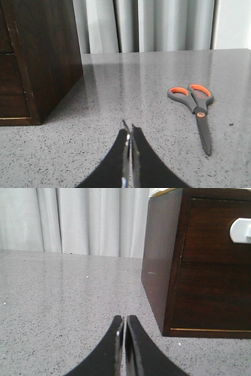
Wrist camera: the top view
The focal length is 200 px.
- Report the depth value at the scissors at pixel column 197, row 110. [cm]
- 31.4 cm.
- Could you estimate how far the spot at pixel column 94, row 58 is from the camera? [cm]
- 69.1 cm.
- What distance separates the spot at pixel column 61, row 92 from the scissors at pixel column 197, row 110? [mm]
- 252 mm.
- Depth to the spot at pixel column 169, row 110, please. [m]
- 0.335 m.
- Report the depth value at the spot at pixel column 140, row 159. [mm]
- 80 mm.
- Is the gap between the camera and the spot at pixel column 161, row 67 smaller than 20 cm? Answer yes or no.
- No.
